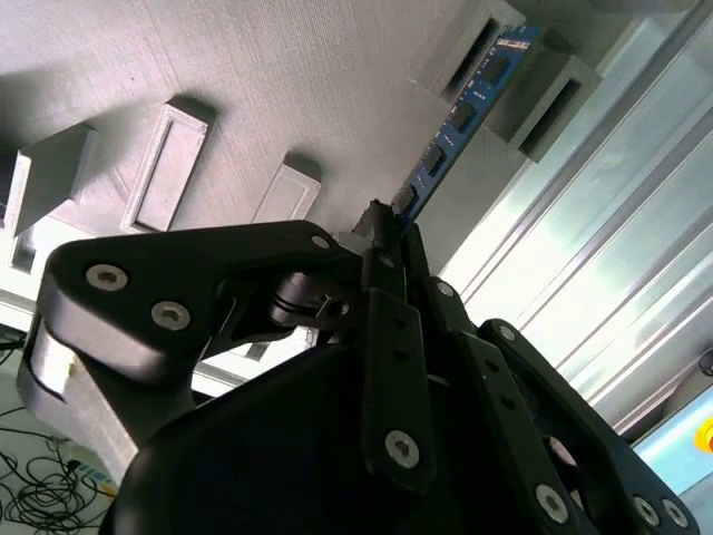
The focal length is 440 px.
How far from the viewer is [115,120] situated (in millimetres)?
169

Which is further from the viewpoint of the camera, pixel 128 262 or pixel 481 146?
pixel 481 146

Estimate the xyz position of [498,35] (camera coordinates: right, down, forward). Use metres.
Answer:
(0.046, -0.074, 0.142)

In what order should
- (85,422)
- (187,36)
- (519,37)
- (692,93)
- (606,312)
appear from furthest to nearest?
(606,312) → (692,93) → (187,36) → (519,37) → (85,422)

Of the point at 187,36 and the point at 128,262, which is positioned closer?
the point at 128,262

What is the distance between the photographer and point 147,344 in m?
0.067

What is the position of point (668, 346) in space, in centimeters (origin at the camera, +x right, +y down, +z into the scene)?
(18.4, 4.8, 25.5)

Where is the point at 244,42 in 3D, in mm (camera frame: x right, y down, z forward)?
(-40, -79, 158)

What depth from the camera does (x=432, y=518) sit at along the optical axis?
0.066 metres

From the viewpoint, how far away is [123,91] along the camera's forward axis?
164 mm

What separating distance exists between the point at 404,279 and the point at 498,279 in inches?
4.61

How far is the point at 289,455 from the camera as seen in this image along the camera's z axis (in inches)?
2.57

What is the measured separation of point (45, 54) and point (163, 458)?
0.166 meters

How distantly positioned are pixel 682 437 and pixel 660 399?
29 millimetres

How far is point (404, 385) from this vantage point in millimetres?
79

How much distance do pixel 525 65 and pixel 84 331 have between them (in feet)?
0.571

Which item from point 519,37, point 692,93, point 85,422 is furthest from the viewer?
point 692,93

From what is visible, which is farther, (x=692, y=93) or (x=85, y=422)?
(x=692, y=93)

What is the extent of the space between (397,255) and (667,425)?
0.227 meters

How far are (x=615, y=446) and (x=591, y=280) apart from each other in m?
0.153

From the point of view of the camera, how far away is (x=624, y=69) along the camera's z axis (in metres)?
0.176

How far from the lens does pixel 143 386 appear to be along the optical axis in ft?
0.232

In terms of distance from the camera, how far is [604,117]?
18.5cm
